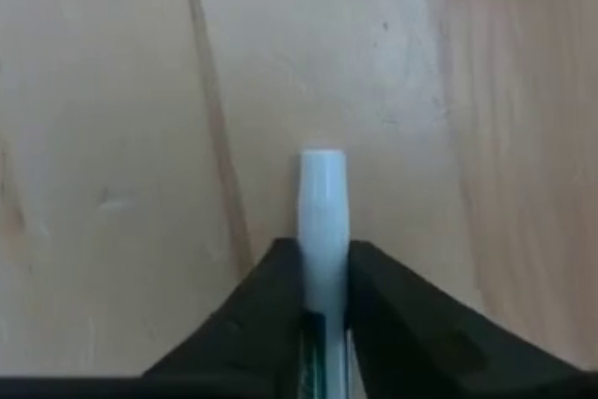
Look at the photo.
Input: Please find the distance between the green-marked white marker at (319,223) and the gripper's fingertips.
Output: 9 millimetres
